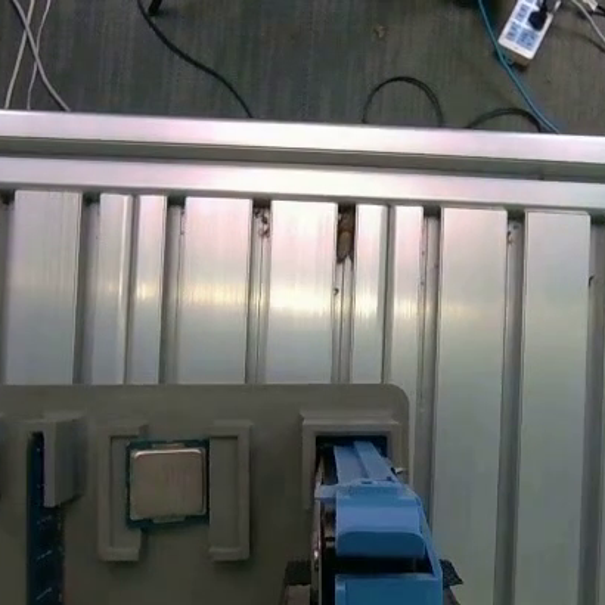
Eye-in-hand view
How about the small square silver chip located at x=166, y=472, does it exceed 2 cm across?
yes
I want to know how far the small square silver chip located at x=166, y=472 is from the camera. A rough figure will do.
approximately 25 cm
